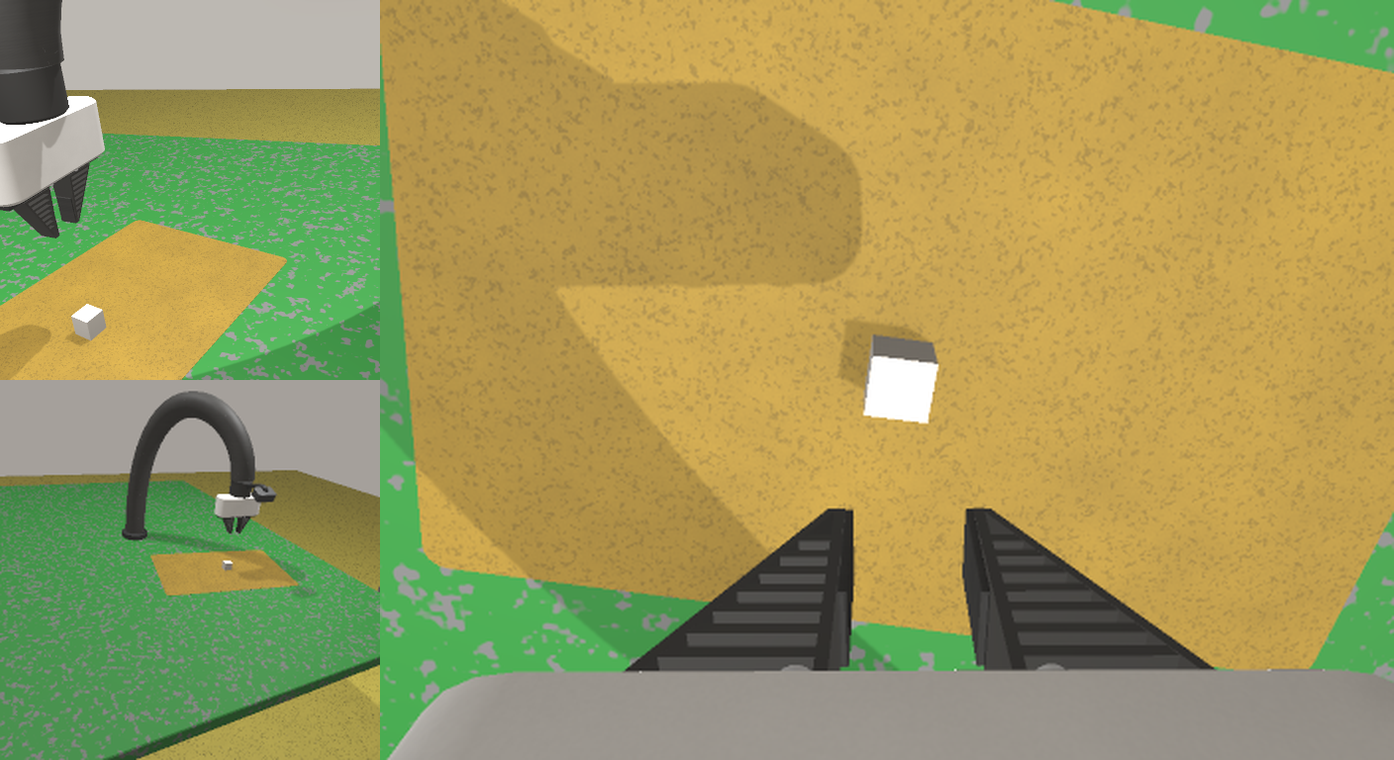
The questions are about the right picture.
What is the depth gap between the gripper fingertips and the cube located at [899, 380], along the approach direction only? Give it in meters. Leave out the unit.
0.099
